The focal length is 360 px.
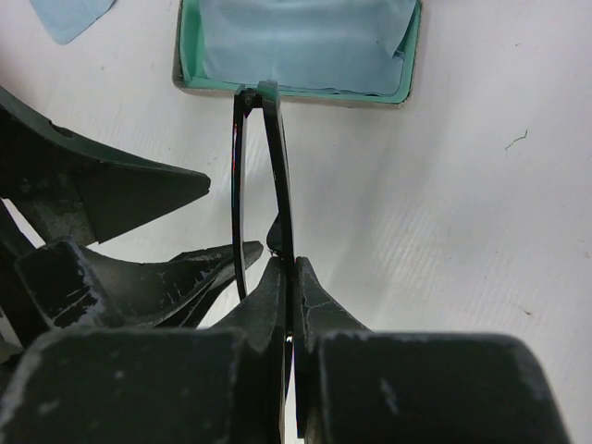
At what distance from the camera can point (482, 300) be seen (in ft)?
0.784

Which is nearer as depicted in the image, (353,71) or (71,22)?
(353,71)

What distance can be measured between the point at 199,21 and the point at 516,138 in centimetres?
22.5

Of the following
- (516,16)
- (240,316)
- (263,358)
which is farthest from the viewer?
(516,16)

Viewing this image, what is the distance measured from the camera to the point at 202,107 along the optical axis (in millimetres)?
264

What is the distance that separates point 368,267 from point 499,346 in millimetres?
221

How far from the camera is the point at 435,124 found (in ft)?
0.768

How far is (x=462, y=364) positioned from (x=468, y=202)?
0.741ft

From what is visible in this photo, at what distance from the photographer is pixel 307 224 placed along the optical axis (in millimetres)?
258

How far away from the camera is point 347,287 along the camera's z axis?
25.6 cm

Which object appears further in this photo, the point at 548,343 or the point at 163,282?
the point at 548,343

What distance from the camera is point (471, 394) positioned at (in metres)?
0.031

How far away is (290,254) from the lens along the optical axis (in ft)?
0.411

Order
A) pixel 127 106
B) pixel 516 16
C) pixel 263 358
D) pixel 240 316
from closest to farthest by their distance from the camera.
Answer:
pixel 263 358, pixel 240 316, pixel 516 16, pixel 127 106

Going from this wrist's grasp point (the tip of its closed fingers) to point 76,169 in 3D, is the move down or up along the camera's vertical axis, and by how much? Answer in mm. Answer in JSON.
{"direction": "up", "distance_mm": 35}

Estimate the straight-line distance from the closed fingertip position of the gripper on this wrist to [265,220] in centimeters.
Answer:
11.7

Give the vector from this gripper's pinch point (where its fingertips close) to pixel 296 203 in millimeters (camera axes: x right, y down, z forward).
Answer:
(2, -31, 108)

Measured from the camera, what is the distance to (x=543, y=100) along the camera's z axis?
220mm

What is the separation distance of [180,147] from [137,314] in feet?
0.705

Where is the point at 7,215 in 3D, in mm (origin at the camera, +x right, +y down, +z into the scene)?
(-82, -2, 102)

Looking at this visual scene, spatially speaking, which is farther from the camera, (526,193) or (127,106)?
(127,106)

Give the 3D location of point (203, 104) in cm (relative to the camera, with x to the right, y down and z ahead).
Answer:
(-6.8, -8.7, 26.4)

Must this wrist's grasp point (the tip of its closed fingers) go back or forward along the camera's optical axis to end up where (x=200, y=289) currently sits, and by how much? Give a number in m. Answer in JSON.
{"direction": "back", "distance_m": 0.028}

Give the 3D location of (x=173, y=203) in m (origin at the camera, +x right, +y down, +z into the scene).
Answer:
(-0.062, -0.010, 0.181)

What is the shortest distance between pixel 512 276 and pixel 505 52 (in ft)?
0.465

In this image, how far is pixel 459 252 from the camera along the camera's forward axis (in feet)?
0.784

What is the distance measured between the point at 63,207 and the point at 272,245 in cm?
8.0
